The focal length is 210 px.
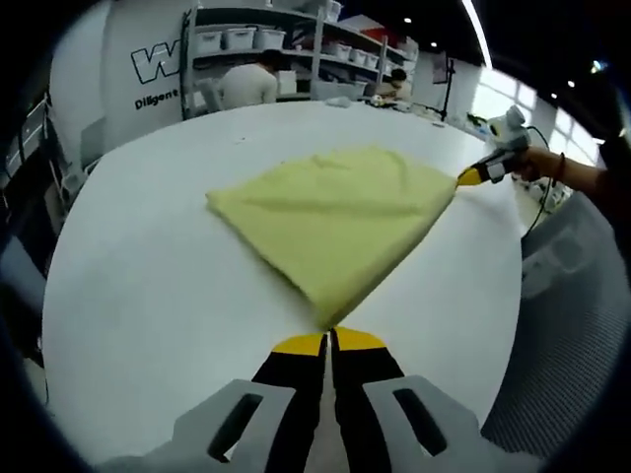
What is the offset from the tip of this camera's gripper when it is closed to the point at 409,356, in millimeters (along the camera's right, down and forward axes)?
(61, 28, -11)

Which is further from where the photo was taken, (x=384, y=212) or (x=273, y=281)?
(x=384, y=212)

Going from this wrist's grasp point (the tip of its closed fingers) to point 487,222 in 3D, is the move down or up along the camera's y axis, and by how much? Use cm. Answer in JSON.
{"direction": "up", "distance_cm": 6.7}

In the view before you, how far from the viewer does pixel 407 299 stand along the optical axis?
0.143 m

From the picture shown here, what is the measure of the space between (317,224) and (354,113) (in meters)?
0.585

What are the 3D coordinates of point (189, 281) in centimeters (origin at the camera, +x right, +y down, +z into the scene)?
(-13.8, 4.7, 18.7)

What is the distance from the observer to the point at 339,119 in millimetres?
557

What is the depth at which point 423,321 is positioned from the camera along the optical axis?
5.01 inches

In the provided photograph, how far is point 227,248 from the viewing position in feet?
0.692

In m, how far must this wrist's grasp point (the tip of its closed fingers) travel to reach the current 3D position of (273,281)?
0.064

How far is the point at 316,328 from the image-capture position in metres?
0.136

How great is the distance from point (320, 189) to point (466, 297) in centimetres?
18.9

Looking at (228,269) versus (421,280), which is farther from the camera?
(228,269)

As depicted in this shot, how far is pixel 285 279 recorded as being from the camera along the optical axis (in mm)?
173

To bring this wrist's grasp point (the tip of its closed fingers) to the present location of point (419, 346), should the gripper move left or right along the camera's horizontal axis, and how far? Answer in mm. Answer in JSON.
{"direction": "right", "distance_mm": 69}

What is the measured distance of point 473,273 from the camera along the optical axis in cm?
14.5

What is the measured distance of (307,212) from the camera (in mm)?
214

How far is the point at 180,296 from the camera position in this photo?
0.174m

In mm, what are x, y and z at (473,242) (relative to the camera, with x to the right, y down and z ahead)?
(152, 6, 168)

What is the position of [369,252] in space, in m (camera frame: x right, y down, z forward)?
(0.041, 0.013, 0.172)

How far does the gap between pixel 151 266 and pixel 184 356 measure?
0.507ft

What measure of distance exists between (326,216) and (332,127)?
1.260 feet

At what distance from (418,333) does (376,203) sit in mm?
141

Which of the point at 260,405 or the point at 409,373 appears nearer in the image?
the point at 260,405

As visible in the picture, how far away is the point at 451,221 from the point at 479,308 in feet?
0.341

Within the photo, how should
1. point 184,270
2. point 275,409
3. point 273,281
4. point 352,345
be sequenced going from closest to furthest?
point 275,409 → point 352,345 → point 273,281 → point 184,270

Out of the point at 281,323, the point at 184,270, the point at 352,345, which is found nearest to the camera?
the point at 352,345
